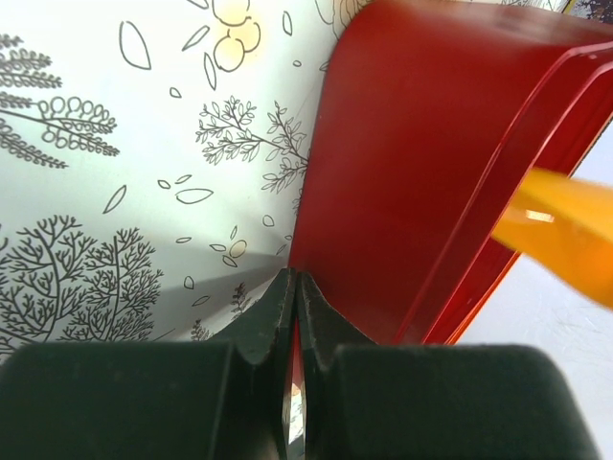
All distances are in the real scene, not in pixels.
Straight-line distance, the spot at (63, 218) to the spot at (153, 181): 2 cm.
The spot at (77, 295) is at a depth of 9 cm.
Comparing the spot at (357, 300) and the spot at (374, 70), the smaller distance from the camera belongs to the spot at (374, 70).
Judging by eye, the spot at (60, 298) is 9 cm from the camera.
Of the spot at (381, 276) and the spot at (153, 181), nearest the camera position is the spot at (153, 181).
Relative to the camera, the spot at (63, 218) sits at a depth of 8 cm.
Straight-line distance, the spot at (60, 298) to the spot at (357, 300): 9 cm.
